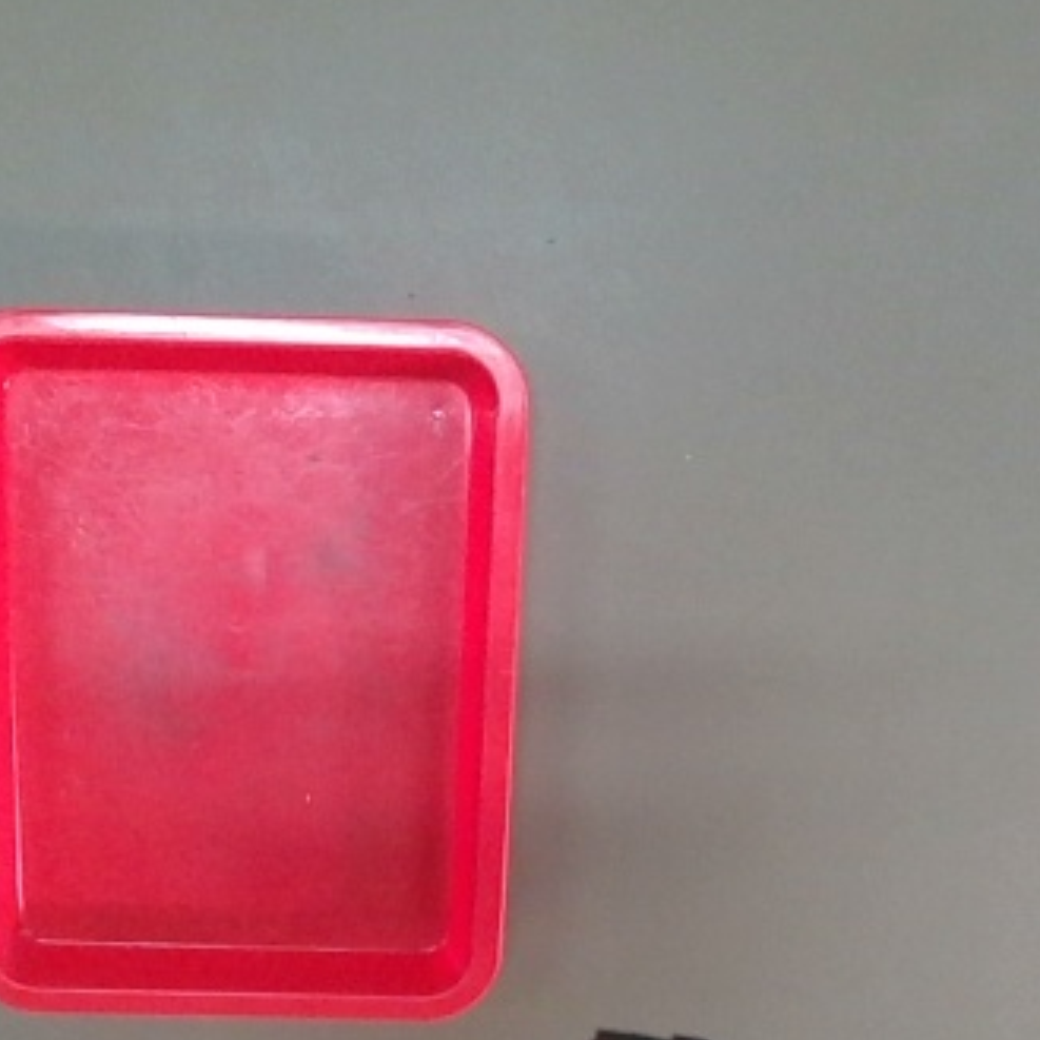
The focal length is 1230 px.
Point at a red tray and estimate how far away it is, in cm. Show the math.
Position in the image: (232, 538)
Edges: (214, 1010), (234, 321)
Size in the image = √((234 − 214)² + (1010 − 321)²) = 689 px
Real size ≈ 32.8 cm
Depth = focal length × real size ÷ size in the image = 1230 × 32.8 ÷ 689 = 58.6 cm
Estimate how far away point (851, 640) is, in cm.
59.8
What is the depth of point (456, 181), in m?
0.556
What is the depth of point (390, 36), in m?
0.544
